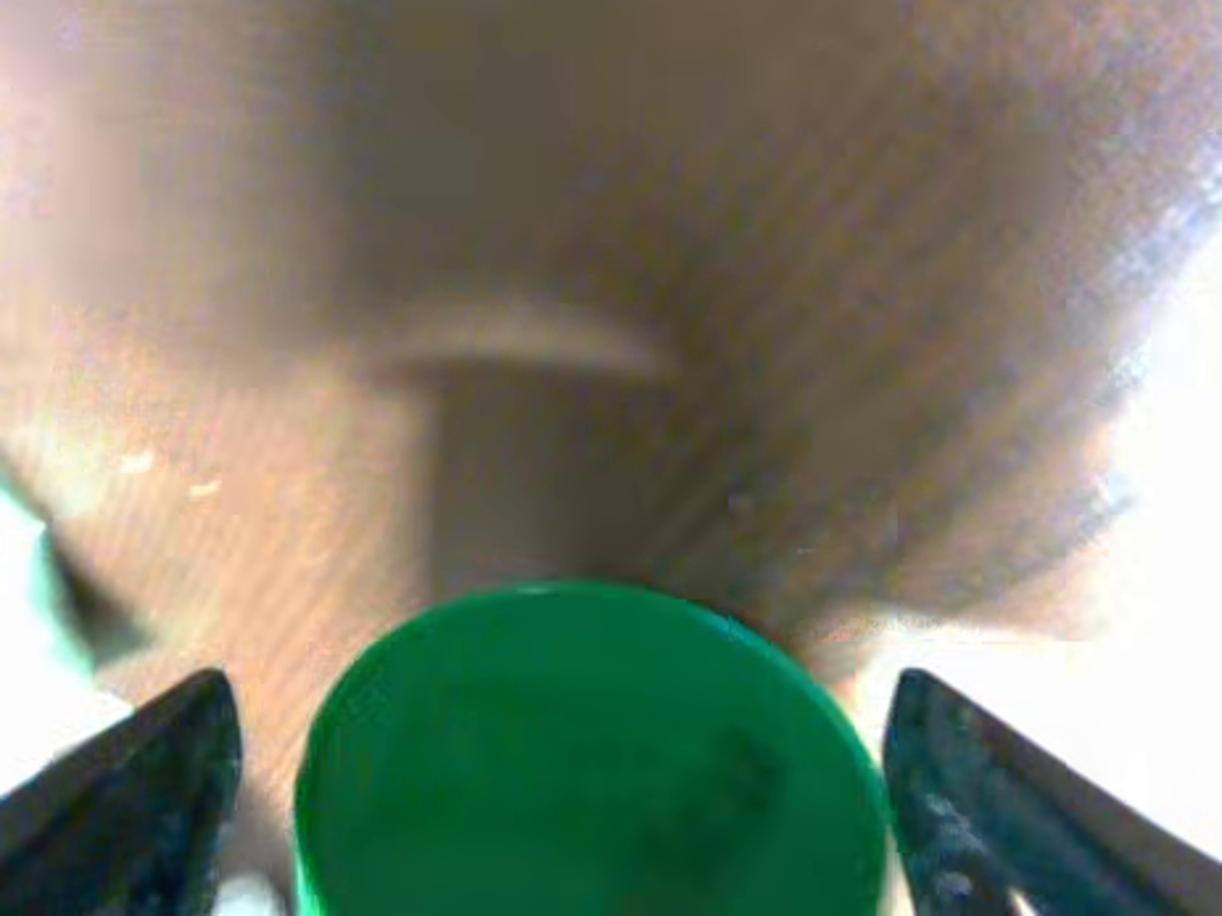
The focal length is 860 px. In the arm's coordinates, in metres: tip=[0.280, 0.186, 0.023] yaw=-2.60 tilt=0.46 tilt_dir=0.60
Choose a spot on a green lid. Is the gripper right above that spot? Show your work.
Green lid: pixel (587, 758)
Spot straight below the gripper: (568, 723)
Gap right in the picture ≈ 0.003 m
Gap up in the picture ≈ -0.004 m
Picture right, in the arm's axes = (cos(yaw), sin(yaw)) = (cos(-2.60), sin(-2.60)) = (-0.857, -0.516)
Picture up, in the arm's axes = (-sin(yaw), cos(yaw)) = (0.516, -0.857)
Move = gap right × picture right + gap up × picture up = 0.003 × (-0.857, -0.516) + (-0.004) × (0.516, -0.857) = (-0.005, 0.002) m
New position = tip + move = (0.280, 0.186) + (-0.005, 0.002) = (0.275, 0.188) m
Distance to move = √((-0.005)² + 0.002²) = 0.005 m
Lined up (within 0.02 m)? 0.005 < 0.02, so yes
